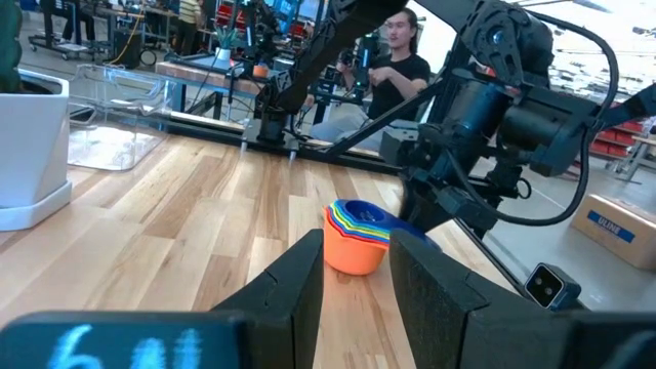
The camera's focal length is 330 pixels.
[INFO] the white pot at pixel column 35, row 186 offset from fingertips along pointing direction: 0.215 m
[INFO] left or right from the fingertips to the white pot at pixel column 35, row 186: Left
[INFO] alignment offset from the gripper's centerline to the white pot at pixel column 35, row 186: 0.309 m left, 0.057 m down
